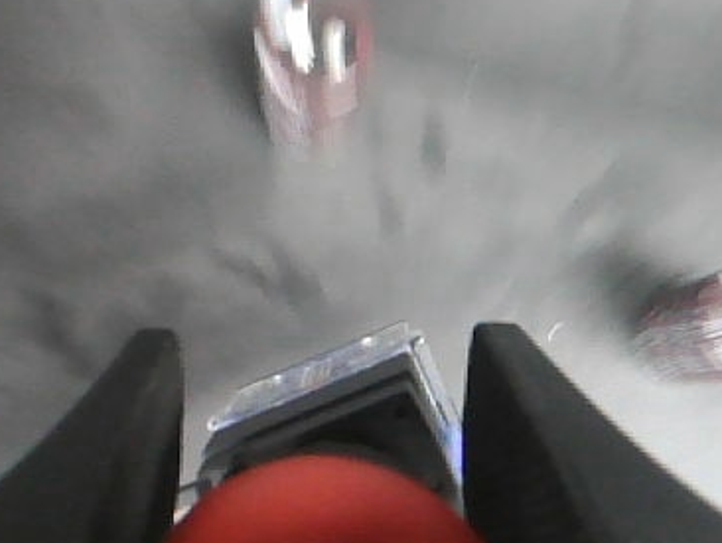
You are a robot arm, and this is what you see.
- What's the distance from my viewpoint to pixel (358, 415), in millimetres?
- 160 mm.
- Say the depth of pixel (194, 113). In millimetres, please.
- 317 mm.
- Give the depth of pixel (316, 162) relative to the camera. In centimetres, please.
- 31.7 cm.
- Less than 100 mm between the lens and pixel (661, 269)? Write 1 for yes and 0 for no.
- 0
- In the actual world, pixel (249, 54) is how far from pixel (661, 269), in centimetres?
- 15.2 cm.
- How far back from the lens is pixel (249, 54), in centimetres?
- 32.3 cm.
